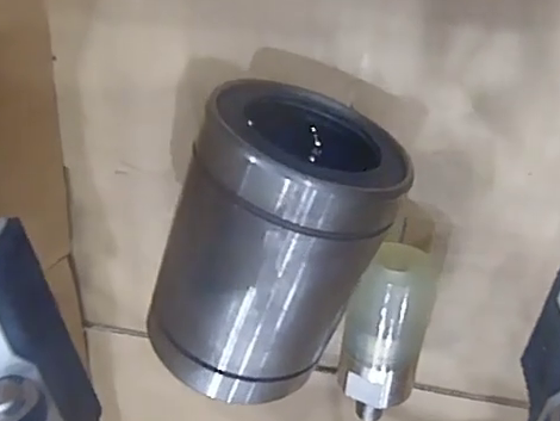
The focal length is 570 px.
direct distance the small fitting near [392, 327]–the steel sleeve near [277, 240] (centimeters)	6
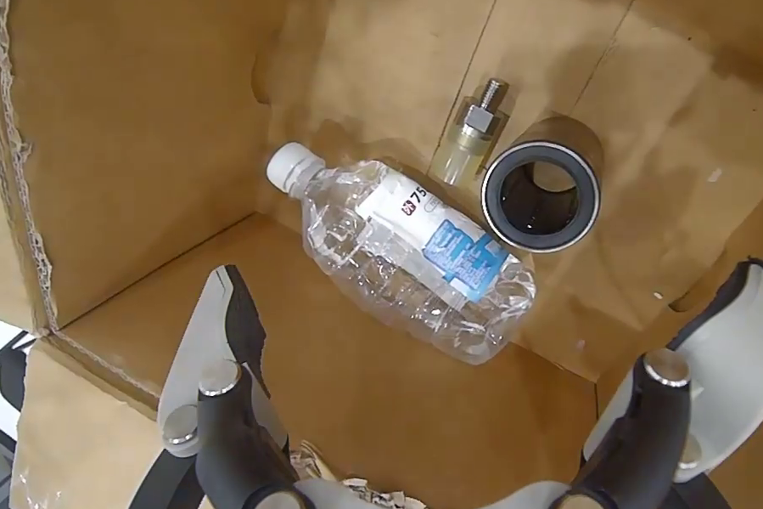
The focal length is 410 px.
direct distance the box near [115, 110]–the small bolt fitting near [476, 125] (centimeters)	17
